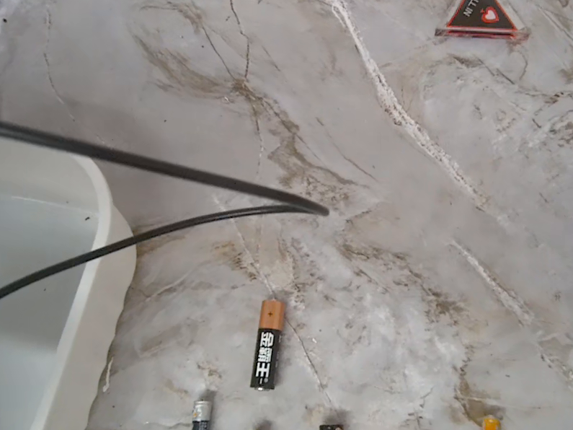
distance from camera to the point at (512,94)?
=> That's 13.3 inches.
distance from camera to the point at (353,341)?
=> That's 11.4 inches.
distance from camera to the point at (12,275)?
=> That's 12.9 inches.
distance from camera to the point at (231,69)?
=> That's 14.5 inches.
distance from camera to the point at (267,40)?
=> That's 14.7 inches.
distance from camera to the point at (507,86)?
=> That's 13.4 inches.
